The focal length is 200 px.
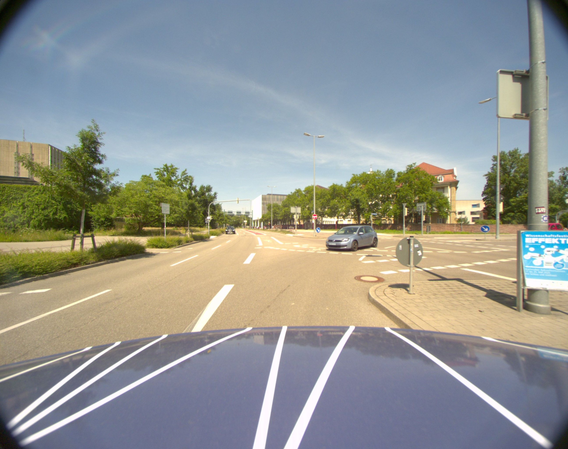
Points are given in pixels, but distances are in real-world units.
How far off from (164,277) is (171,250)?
8546mm

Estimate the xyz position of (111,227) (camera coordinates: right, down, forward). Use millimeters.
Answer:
(-26478, 96, 30486)

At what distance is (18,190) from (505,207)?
95.4 meters

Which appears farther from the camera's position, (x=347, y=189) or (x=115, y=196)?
(x=347, y=189)

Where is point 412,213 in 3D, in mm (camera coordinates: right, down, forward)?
(43240, -4338, 67518)

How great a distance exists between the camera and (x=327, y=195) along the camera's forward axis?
70233 mm

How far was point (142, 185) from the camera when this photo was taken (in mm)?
26070

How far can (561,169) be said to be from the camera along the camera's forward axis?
4643cm

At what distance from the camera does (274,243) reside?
19.3 m

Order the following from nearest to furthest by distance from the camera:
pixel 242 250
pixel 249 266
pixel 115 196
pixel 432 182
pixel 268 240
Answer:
pixel 249 266 < pixel 115 196 < pixel 242 250 < pixel 268 240 < pixel 432 182

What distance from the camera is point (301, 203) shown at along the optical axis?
260 ft

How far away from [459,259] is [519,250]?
7.48 m

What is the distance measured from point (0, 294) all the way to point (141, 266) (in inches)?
145

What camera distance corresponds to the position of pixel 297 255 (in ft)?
35.2

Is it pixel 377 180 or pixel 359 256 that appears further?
pixel 377 180

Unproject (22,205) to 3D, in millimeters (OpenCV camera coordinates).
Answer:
(-29739, -2363, 22579)

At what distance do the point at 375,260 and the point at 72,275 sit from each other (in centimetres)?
1194

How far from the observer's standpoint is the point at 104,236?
80.9ft

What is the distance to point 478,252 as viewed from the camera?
10936mm

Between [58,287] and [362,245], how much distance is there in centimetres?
1279

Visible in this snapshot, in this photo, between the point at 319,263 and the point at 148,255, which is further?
the point at 148,255

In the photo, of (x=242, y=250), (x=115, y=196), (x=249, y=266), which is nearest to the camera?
(x=249, y=266)

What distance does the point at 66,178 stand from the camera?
816 cm
